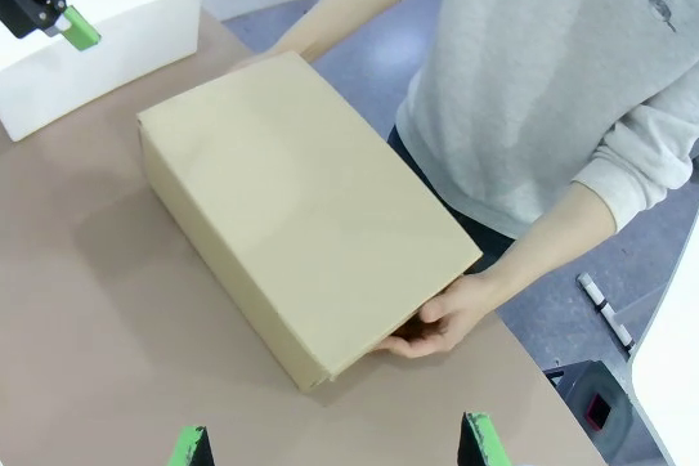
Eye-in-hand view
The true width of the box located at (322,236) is 9.3 inches.
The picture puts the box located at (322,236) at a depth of 17.5 inches.
